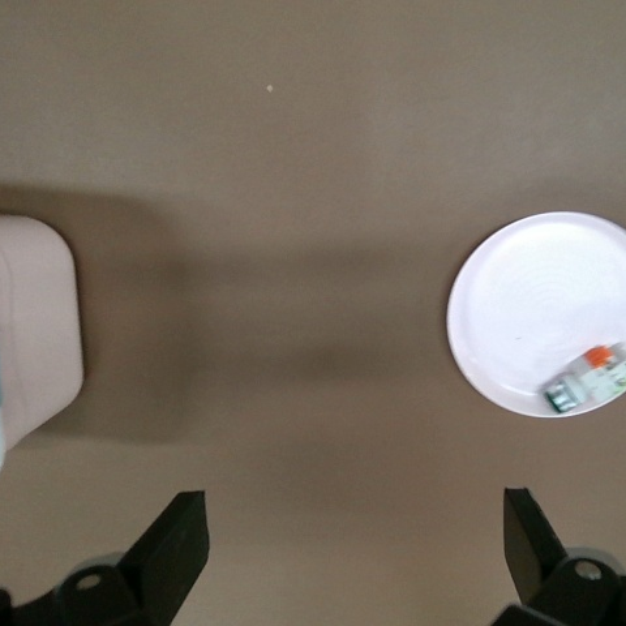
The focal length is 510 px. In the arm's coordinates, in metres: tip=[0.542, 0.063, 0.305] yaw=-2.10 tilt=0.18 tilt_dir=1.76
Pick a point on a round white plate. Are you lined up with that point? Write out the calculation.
Round white plate: at (558, 286)
Spot straight below the gripper: (418, 302)
Offset right in the image ≈ 0.125 m
Offset up in the image ≈ 0.016 m
Image right, in the arm's axes = (cos(yaw), sin(yaw)) = (cos(-2.10), sin(-2.10)) = (-0.505, -0.863)
Image up, in the arm's axes = (-sin(yaw), cos(yaw)) = (0.863, -0.505)
Move = offset right × image right + offset up × image up = 0.125 × (-0.505, -0.863) + 0.016 × (0.863, -0.505) = (-0.049, -0.116) m
New position = tip + move = (0.542, 0.063) + (-0.049, -0.116) = (0.493, -0.053) m
Distance to move = √((-0.049)² + (-0.116)²) = 0.126 m
Lined up (within 0.02 m)? 0.126 ≥ 0.02, so no
